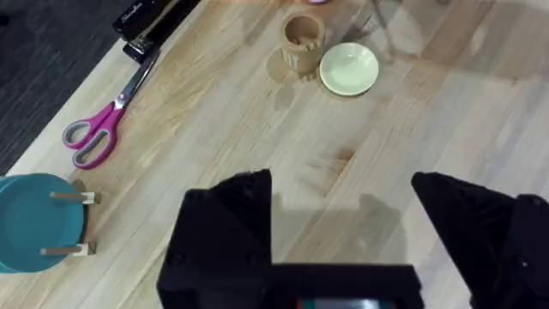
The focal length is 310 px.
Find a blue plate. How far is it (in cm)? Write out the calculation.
Position in the image: (40, 219)
Endpoints: (42, 174), (42, 269)
Span in the image = 269 − 174 = 95 px
Real span ≈ 11.1 cm
Depth = focal length × real span / span in the image = 310 × 11.1 / 95 = 36.2 cm
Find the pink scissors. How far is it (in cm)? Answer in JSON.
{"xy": [101, 124], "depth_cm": 45.2}
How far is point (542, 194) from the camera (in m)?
0.377
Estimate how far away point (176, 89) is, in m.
0.464
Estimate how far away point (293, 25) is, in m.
0.416
